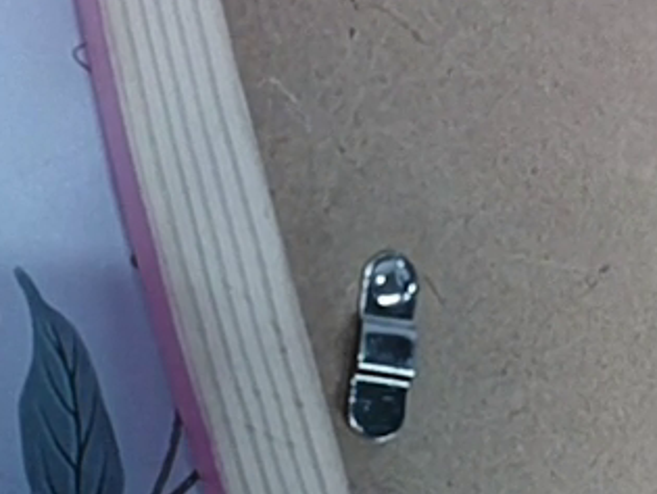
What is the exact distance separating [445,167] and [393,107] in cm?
1.1

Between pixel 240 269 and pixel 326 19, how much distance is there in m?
0.037

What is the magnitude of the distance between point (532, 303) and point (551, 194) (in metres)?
0.017

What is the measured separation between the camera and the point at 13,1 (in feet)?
0.292

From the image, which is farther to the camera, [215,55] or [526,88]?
[526,88]

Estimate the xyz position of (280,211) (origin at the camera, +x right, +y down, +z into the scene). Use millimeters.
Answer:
(-6, -4, 88)

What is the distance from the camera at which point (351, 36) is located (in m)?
0.093

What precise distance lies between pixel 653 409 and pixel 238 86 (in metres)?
0.083

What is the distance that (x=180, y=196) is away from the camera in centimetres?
7.6

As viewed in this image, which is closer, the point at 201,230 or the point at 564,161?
the point at 201,230

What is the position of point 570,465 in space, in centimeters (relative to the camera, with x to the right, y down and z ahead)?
(3.7, 3.3, 10.0)

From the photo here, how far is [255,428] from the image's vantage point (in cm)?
7.7

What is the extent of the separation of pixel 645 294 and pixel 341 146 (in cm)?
5.6

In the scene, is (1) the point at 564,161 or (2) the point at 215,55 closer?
(2) the point at 215,55

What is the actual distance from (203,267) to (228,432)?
18mm

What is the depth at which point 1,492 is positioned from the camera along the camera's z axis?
8.3 cm

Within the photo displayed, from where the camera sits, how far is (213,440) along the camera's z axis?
7.6 cm

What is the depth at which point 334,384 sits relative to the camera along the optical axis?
8.8cm

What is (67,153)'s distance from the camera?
0.297ft

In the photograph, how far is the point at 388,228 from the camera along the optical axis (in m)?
0.093

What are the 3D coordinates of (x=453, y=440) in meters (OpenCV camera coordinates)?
(0.017, 0.026, 0.093)
